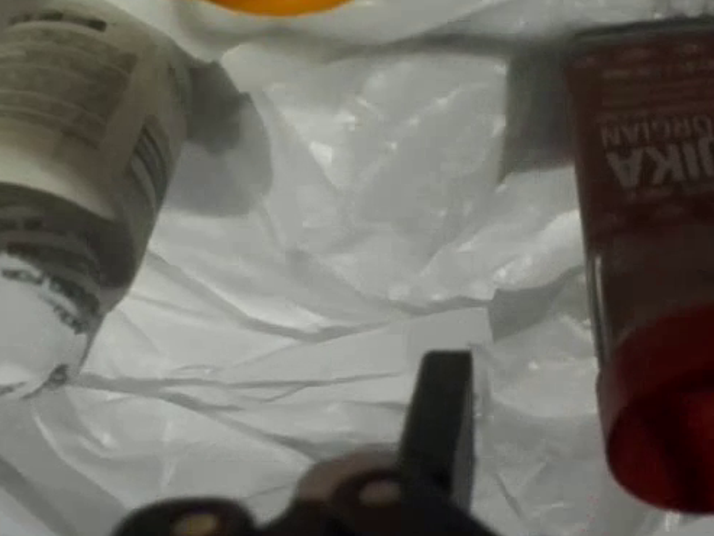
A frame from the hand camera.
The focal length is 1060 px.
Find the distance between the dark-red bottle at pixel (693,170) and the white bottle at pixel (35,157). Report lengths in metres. That's roughly 0.120 m.
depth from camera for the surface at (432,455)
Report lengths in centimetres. I'd say 12.8 cm.
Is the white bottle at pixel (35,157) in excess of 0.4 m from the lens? no
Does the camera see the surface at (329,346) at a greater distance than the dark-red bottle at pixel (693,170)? yes
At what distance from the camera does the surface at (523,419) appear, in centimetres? Estimated at 27.3 cm.
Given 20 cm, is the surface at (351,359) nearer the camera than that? no
